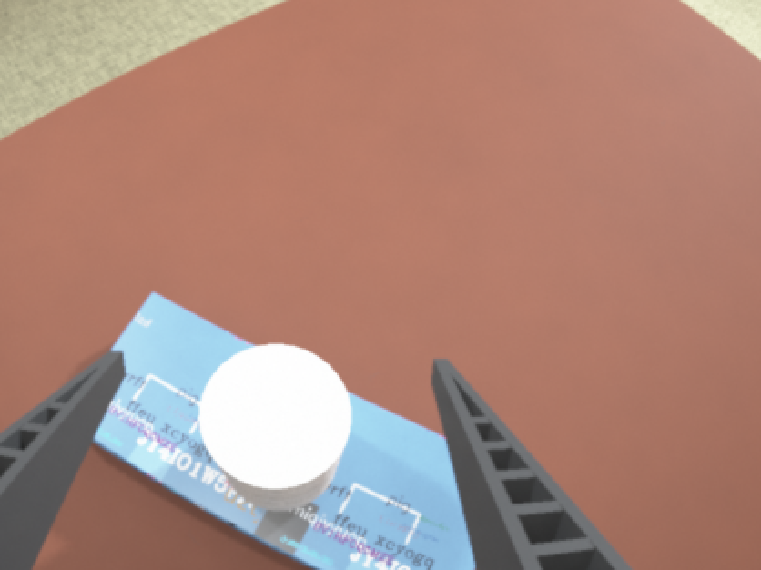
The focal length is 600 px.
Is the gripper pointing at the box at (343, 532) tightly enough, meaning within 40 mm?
No.
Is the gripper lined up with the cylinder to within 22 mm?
No.
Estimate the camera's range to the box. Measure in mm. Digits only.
199
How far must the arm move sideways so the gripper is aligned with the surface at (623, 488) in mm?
right by 147
